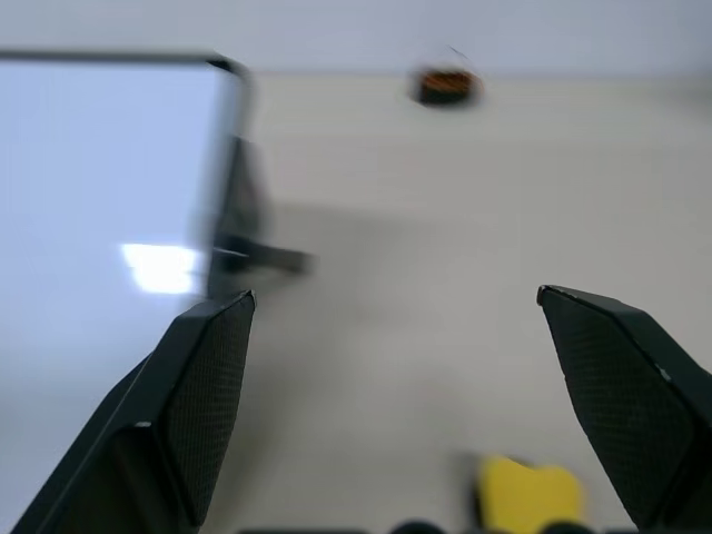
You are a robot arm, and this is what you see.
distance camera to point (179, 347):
7.0 centimetres
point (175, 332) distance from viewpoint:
7.4 centimetres
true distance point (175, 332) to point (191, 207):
11.8 centimetres
